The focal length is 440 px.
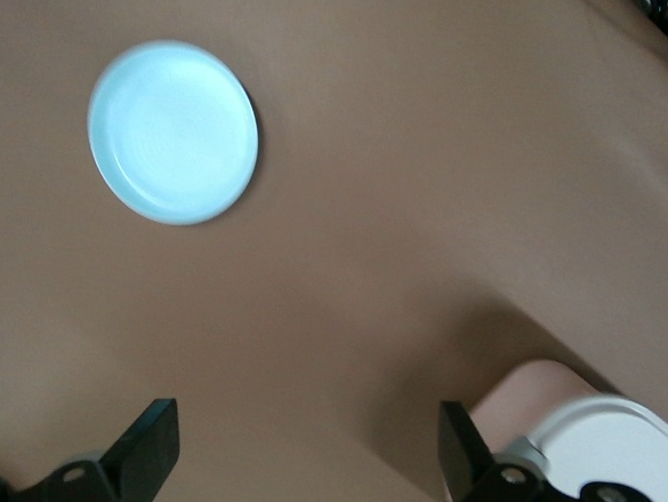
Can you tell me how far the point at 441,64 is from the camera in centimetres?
46.5

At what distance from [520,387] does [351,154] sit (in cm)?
31.4

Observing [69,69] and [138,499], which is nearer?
[138,499]

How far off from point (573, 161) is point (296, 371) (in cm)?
39.6

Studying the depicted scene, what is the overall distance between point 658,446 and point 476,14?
44.1 cm

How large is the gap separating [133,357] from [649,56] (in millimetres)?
671

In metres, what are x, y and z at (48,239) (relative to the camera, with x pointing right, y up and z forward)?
(-0.342, 0.014, 0.527)

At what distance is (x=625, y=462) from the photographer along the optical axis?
15.09 inches

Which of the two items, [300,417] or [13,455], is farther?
[13,455]

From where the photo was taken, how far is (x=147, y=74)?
47.6cm

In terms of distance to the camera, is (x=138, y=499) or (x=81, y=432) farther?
(x=81, y=432)

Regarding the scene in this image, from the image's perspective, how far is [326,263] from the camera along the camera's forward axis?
1.685ft

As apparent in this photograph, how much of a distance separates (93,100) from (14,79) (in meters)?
0.106

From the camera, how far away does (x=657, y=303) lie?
0.500m

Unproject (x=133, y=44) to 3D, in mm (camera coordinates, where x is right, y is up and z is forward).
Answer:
(-217, 223, 478)

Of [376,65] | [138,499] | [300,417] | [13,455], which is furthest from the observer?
[13,455]

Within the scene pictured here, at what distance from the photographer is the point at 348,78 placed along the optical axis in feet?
1.551

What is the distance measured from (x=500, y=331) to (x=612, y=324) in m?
0.128

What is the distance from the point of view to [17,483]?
0.598 meters

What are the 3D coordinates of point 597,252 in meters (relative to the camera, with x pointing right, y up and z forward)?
(0.297, -0.001, 0.493)

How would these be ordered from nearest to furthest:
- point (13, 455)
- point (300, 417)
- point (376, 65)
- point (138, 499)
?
point (138, 499) < point (376, 65) < point (300, 417) < point (13, 455)

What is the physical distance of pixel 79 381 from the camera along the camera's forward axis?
0.561 m

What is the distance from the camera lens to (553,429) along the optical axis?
38.3 centimetres
